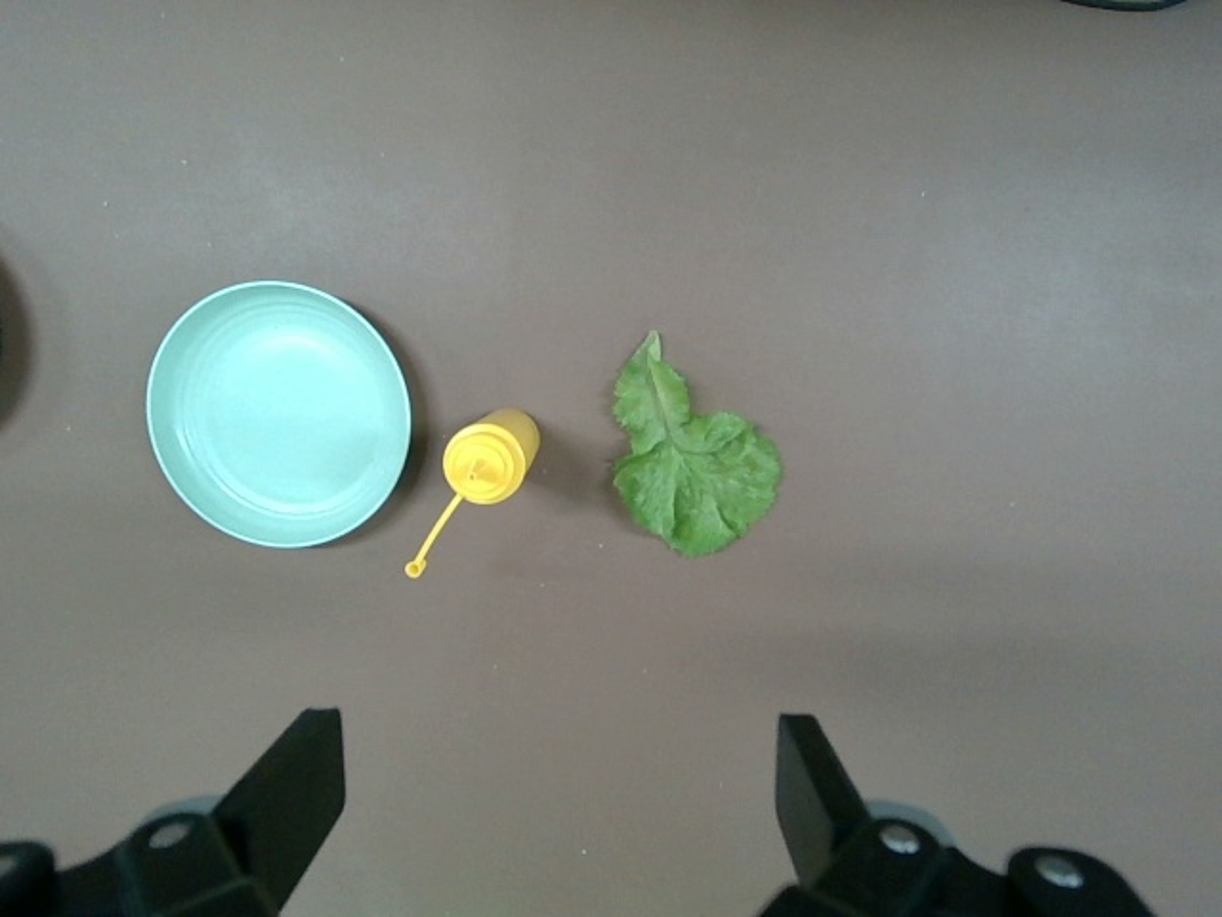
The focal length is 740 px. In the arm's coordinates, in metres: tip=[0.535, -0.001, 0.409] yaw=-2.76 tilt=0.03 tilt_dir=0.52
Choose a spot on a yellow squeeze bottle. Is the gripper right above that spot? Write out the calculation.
Yellow squeeze bottle: at (491, 459)
Going straight down, the gripper lands at: (611, 475)
Offset right in the image ≈ -0.064 m
Offset up in the image ≈ 0.031 m
Image right, in the arm's axes = (cos(yaw), sin(yaw)) = (cos(-2.76), sin(-2.76)) = (-0.928, -0.372)
Image up, in the arm's axes = (-sin(yaw), cos(yaw)) = (0.372, -0.928)
Move = offset right * image right + offset up * image up = -0.064 * (-0.928, -0.372) + 0.031 * (0.372, -0.928) = (0.071, -0.005) m
New position = tip + move = (0.535, -0.001) + (0.071, -0.005) = (0.606, -0.006) m
Length of the move = sqrt(0.071^2 + (-0.005)^2) = 0.071 m
Lined up (within 0.02 m)? 0.071 >= 0.02, so no
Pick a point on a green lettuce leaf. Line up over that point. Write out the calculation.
Green lettuce leaf: at (697, 469)
Going straight down, the gripper lands at: (611, 475)
Offset right in the image ≈ 0.066 m
Offset up in the image ≈ 0.006 m
Image right, in the arm's axes = (cos(yaw), sin(yaw)) = (cos(-2.76), sin(-2.76)) = (-0.928, -0.372)
Image up, in the arm's axes = (-sin(yaw), cos(yaw)) = (0.372, -0.928)
Move = offset right * image right + offset up * image up = 0.066 * (-0.928, -0.372) + 0.006 * (0.372, -0.928) = (-0.059, -0.030) m
New position = tip + move = (0.535, -0.001) + (-0.059, -0.030) = (0.476, -0.031) m
Length of the move = sqrt((-0.059)^2 + (-0.030)^2) = 0.066 m
Lined up to begin with (within 0.02 m)? 0.066 >= 0.02, so no
